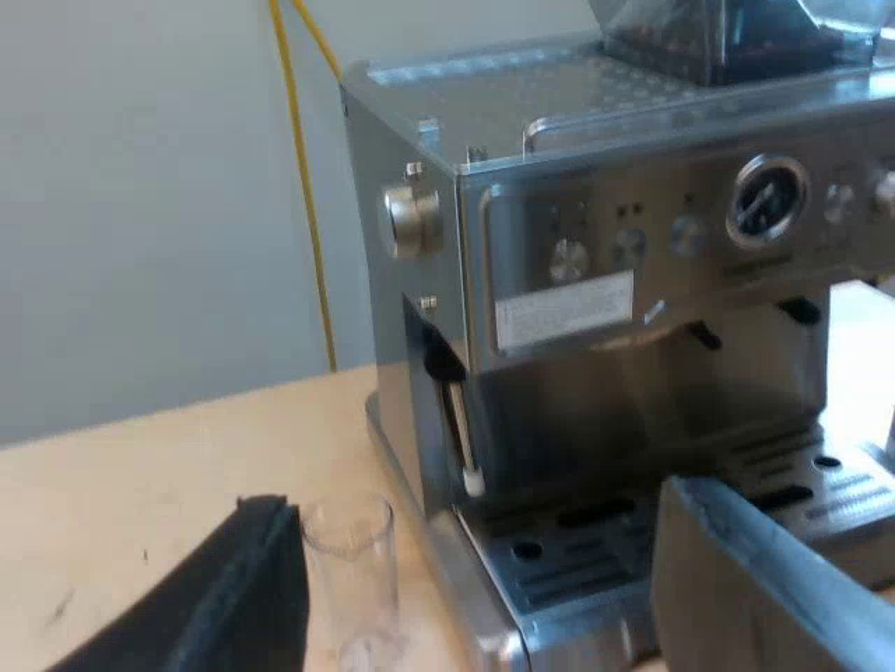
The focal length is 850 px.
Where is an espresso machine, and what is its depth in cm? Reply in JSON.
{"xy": [617, 216], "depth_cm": 37.7}
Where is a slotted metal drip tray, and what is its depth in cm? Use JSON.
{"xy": [554, 552], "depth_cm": 52.3}
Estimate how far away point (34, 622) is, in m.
0.58
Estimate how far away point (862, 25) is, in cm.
44.5
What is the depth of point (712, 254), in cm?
40.5
